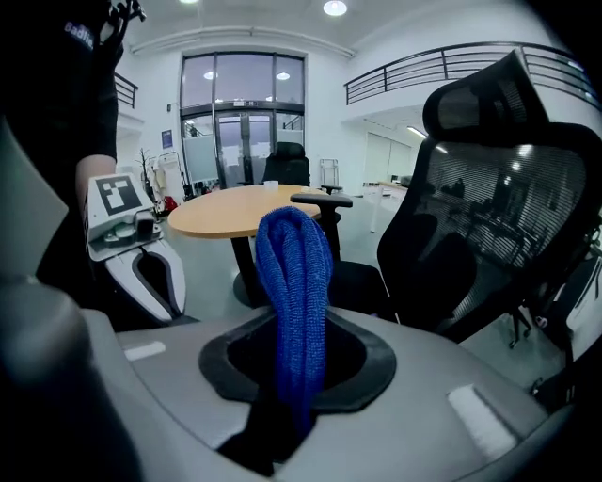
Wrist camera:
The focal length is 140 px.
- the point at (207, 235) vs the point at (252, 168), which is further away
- the point at (252, 168)
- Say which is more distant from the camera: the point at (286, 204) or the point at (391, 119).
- the point at (391, 119)
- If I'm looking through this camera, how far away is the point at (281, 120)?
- 3.60 m
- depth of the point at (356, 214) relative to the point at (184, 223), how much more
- 2.44 m
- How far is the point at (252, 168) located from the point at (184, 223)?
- 4.06 m
